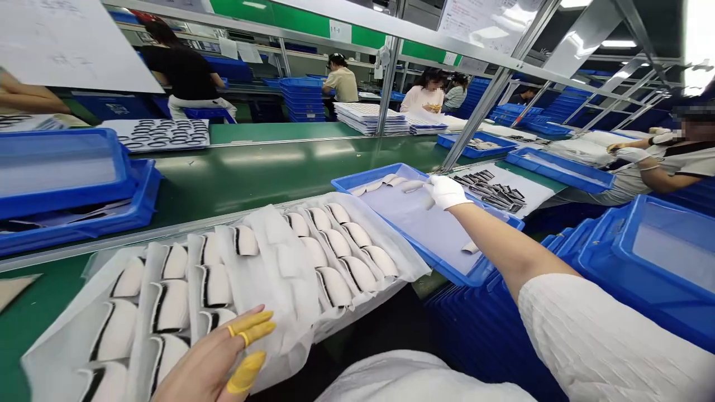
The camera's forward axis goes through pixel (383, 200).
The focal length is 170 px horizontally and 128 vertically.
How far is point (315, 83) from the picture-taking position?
6.094ft

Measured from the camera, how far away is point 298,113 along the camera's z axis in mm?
2163

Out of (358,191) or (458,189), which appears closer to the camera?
(458,189)

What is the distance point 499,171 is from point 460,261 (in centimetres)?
82.0

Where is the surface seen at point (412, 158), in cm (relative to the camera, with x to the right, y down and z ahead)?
(31.2, -60.3, 187.4)

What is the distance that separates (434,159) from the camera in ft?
6.262

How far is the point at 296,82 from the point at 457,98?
2.745 m

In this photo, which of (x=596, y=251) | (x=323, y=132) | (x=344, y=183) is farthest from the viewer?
(x=323, y=132)

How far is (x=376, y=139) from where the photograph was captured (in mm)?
1225

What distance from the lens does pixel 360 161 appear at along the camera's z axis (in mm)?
1461

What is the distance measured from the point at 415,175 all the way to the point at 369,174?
195 mm

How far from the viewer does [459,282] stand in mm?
376

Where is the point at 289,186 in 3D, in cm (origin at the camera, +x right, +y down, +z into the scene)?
(-86.6, -18.3, 161.1)

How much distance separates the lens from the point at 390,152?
1.486 meters

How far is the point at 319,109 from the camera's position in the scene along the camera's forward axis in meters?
2.194

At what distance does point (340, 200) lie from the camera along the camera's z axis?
521 mm

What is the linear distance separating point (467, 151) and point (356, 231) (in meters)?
1.083

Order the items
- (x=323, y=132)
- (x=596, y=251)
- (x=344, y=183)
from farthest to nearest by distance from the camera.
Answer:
(x=323, y=132) > (x=344, y=183) > (x=596, y=251)

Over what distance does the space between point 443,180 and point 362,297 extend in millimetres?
389

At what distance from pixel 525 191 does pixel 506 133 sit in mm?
1353

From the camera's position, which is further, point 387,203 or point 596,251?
point 387,203

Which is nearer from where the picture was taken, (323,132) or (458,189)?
(458,189)

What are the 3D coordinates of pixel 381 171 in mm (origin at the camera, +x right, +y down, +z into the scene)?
(-10, -162, 726)
